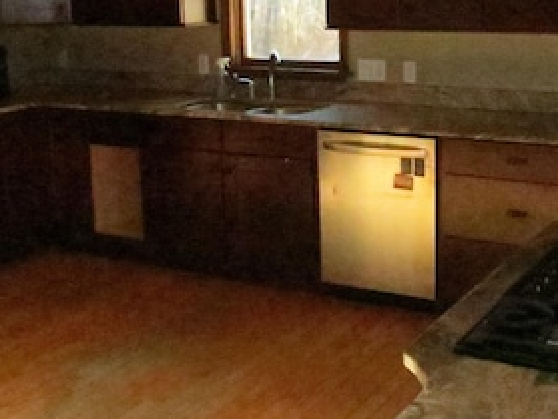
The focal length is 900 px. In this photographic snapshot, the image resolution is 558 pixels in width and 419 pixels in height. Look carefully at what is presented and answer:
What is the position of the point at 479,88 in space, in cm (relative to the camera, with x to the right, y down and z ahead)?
(101, -61, 444)

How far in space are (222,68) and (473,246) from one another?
188 cm

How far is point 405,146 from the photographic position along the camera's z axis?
13.4 feet

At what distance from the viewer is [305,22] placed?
4907 millimetres

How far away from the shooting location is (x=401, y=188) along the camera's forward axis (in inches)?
164

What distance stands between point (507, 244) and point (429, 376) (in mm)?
2512

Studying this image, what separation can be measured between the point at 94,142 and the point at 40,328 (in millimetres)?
1214

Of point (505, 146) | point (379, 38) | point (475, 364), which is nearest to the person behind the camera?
point (475, 364)

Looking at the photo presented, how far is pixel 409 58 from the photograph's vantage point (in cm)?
462

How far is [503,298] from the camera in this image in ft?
5.99

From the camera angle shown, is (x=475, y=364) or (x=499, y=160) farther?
(x=499, y=160)

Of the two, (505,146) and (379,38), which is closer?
(505,146)

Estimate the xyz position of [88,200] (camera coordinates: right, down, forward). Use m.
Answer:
(-1.09, -0.06, 5.28)

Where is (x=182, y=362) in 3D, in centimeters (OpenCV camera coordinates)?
(-40, 64, 393)

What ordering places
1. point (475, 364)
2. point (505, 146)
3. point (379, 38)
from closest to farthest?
point (475, 364), point (505, 146), point (379, 38)

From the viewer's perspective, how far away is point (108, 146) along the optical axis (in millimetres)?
5131

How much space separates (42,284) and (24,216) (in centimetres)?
52

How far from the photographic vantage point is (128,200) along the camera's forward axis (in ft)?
16.8

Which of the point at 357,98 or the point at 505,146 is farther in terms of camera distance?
the point at 357,98

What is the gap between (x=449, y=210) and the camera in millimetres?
4066

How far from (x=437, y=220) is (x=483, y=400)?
272 centimetres

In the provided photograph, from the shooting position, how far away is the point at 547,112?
4.27 meters

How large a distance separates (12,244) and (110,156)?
74cm
